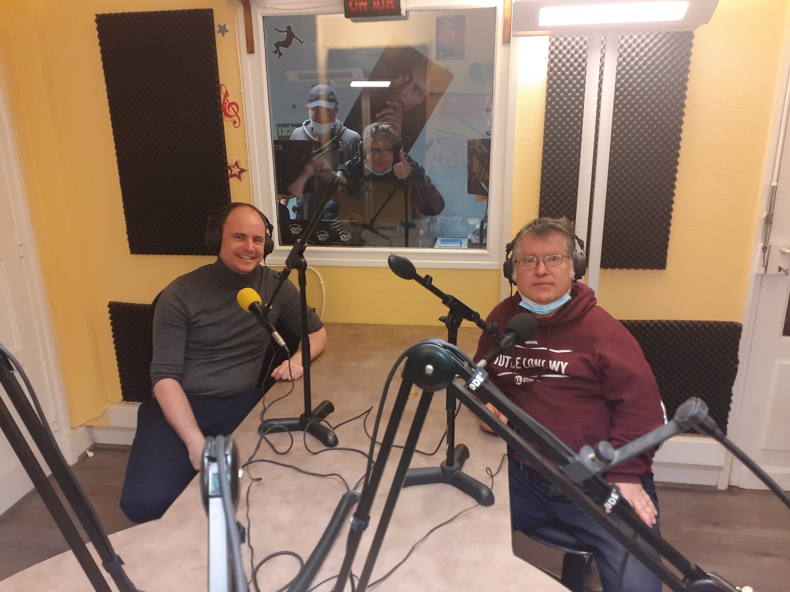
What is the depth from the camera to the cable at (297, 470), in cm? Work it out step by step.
Edge pixels: (247, 462), (348, 485)
True size parallel to the image plane ≈ 26.7 cm
Size in the image = √((348 − 247)² + (485 − 462)²) = 104 px
Focal length ≈ 620 px
Depth = focal length × true size ÷ size in the image = 620 × 26.7 ÷ 104 = 159.2 cm
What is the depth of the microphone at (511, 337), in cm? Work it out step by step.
Edge pixels: (477, 365), (536, 321)
True size parallel to the image plane ≈ 18.1 cm
Size in the image = √((536 − 477)² + (365 − 321)²) = 74 px
Depth = focal length × true size ÷ size in the image = 620 × 18.1 ÷ 74 = 151.6 cm
